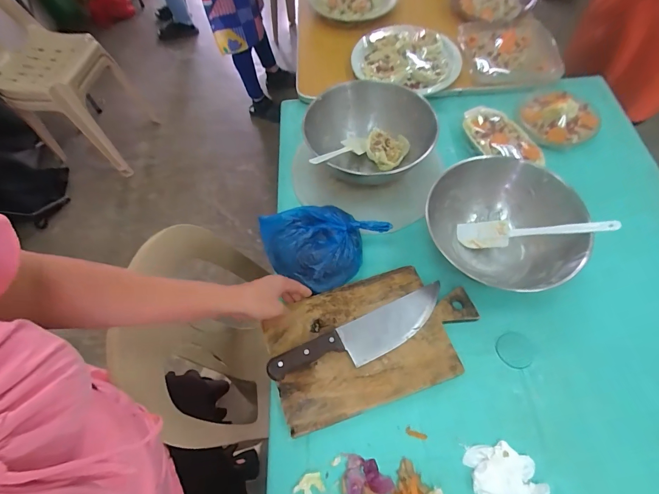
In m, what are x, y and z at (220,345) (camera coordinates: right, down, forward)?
(-0.255, 0.230, 0.787)

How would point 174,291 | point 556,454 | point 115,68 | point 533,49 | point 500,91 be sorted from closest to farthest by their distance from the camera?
point 174,291, point 556,454, point 500,91, point 533,49, point 115,68

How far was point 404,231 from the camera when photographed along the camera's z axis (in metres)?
0.630

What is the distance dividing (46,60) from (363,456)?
87.31 inches

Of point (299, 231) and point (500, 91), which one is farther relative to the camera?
point (500, 91)

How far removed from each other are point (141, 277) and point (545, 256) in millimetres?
591

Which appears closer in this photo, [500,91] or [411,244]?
[411,244]

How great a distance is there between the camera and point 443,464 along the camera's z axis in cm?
45.8

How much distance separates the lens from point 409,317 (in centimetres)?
52.8

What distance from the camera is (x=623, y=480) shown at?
0.439 m

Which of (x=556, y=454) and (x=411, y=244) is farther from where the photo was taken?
(x=411, y=244)

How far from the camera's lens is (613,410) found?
48.3cm

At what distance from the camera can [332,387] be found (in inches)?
19.52

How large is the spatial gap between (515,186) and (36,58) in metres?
2.172

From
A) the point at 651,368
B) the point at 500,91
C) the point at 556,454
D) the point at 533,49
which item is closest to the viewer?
the point at 556,454

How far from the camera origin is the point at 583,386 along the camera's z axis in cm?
49.9

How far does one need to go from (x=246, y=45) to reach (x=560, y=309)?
1578mm

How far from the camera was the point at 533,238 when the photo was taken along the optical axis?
1.816ft

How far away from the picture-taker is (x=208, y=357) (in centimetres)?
73.1

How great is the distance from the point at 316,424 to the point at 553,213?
501mm

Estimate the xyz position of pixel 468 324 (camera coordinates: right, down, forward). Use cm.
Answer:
(22.4, 12.5, 54.2)

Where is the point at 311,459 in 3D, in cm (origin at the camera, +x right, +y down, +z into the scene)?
(-2.5, 29.4, 46.4)

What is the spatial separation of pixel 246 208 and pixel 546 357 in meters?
1.412
